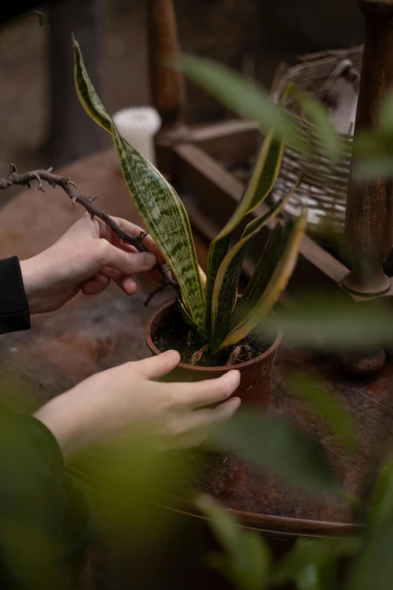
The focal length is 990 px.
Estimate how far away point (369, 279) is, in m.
0.955
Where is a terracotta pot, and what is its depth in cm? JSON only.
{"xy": [248, 368], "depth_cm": 84.6}
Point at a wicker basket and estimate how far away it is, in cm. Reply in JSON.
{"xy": [318, 167], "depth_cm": 109.7}
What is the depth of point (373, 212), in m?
0.898
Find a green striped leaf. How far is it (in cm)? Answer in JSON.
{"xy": [150, 202], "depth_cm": 86.9}
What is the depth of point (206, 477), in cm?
88.0
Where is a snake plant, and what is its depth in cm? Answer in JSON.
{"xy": [223, 256], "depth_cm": 83.2}
